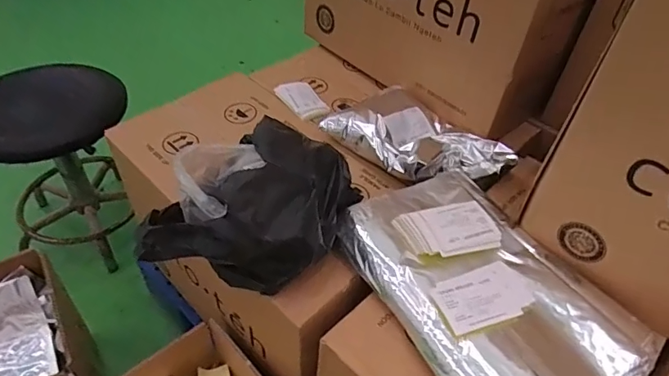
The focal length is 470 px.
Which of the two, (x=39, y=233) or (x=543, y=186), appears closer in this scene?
(x=543, y=186)

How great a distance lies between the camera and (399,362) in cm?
48.1

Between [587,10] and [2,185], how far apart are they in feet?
4.111

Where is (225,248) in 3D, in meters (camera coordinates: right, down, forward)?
(-0.109, 0.061, 0.467)

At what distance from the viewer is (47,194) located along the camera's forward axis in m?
1.230

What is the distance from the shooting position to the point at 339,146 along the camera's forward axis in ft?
2.378

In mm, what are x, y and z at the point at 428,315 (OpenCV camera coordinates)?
(96, 131, 475)

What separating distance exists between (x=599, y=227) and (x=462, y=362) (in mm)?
222

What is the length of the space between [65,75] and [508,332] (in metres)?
1.080

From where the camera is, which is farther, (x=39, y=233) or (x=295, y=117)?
(x=39, y=233)

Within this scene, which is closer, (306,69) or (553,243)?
(553,243)

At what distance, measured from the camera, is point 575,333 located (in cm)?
46.1

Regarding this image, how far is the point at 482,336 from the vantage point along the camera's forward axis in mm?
455

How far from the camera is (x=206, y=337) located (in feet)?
2.373

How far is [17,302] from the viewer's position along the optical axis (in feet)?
2.417

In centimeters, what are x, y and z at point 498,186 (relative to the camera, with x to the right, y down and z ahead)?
(24.2, -0.2, 68.6)

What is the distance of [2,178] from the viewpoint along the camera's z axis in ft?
3.586

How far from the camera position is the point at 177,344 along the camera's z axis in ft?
2.275

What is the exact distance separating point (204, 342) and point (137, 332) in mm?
481

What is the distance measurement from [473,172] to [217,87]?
17.46 inches

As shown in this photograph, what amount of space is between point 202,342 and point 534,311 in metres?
0.490

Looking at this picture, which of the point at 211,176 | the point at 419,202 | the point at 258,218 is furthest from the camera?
the point at 419,202

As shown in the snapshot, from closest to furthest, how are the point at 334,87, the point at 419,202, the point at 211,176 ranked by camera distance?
the point at 211,176 → the point at 419,202 → the point at 334,87
